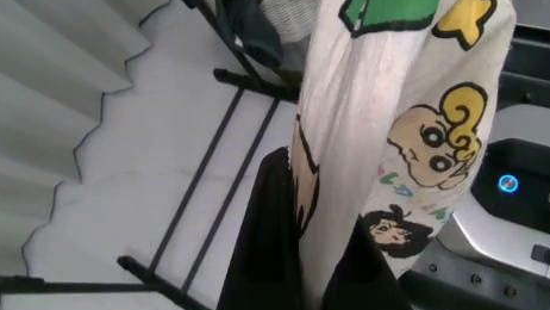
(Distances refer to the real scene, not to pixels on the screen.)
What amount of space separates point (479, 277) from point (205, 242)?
96.4cm

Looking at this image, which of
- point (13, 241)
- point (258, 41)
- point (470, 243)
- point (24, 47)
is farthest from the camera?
point (13, 241)

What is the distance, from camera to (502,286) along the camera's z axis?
1.017 feet

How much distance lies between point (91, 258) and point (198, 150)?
538 millimetres

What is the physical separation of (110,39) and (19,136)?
1.535ft

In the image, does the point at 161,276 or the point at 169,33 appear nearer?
the point at 161,276

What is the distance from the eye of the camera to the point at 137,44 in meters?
1.49

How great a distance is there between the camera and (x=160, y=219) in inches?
50.12

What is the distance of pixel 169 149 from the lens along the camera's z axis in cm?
135.7

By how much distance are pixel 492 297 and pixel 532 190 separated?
0.10 metres

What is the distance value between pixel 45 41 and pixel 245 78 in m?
0.65

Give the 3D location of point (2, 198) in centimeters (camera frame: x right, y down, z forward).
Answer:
(-92.5, 14.8, 125.7)

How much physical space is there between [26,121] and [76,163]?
0.25 meters

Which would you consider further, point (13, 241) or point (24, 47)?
point (13, 241)

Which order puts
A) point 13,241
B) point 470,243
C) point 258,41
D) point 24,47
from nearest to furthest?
point 470,243
point 258,41
point 24,47
point 13,241

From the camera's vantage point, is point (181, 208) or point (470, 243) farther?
point (181, 208)

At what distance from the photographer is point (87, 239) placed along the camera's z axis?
134.4 centimetres

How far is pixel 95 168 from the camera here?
143.5 cm

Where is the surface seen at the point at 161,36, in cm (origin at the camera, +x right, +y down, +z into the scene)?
(-45.5, -47.2, 154.3)

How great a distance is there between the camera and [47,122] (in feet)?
4.38

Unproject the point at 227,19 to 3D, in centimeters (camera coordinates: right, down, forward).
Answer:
(-10.0, -28.5, 82.5)

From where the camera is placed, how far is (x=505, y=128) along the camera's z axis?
0.34 meters

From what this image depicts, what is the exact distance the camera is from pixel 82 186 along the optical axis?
1.43m
